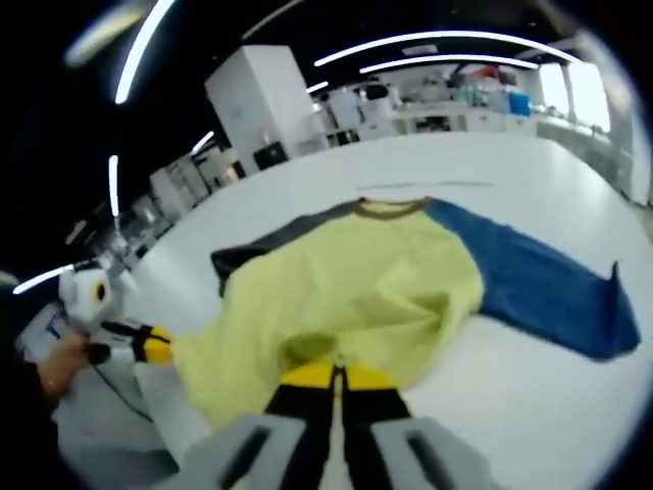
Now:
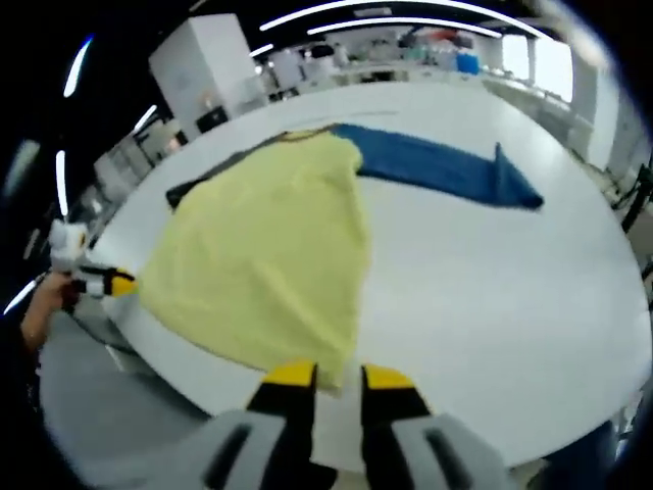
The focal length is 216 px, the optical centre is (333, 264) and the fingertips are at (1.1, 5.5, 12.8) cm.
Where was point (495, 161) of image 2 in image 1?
[611, 291]
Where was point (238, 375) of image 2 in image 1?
out of view
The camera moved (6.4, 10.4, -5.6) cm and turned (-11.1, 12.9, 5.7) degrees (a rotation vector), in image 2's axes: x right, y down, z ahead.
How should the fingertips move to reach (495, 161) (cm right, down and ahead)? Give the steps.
Match in image 1: (611, 291)
Lens distortion: too large to triangulate
Depth: about 18.6 cm
Right of the camera: about 19.8 cm
Down from the camera: about -12.6 cm
From the fingertips = (right, down, depth) - fingertips = (19.8, -12.6, 18.6) - (1.1, 5.5, 12.8) = (18.7, -18.1, 5.8) cm
Would the fingertips close on that exact spot? no
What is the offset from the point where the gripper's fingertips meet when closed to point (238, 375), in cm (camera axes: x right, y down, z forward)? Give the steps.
Match in image 1: out of view, so can't triangulate
Depth: about 13.7 cm
Right of the camera: about -7.2 cm
Down from the camera: about 8.4 cm
From the fingertips = (right, down, depth) - fingertips = (-7.2, 8.4, 13.7) - (1.1, 5.5, 12.8) = (-8.3, 2.9, 0.9) cm
Would the fingertips close on that exact spot? no
